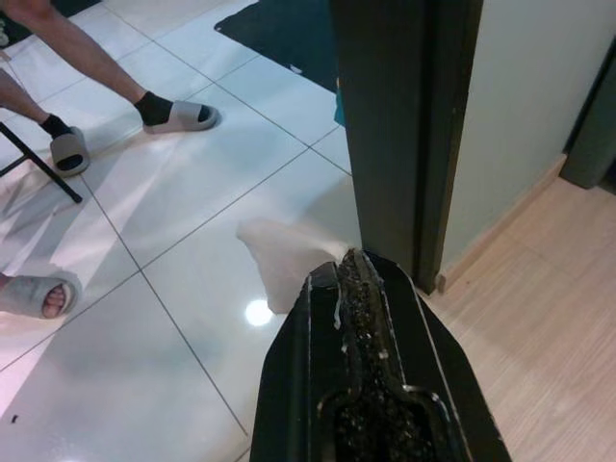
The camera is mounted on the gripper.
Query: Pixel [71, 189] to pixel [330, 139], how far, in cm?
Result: I get 78.0 cm.
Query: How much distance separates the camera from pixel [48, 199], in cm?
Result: The camera is 114.9 cm from pixel [48, 199].
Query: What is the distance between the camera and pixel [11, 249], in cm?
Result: Approximately 105.7 cm.
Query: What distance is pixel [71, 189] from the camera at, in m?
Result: 1.162 m from the camera.
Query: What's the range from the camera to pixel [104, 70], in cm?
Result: 107.2 cm.
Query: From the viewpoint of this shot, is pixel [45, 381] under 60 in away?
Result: yes
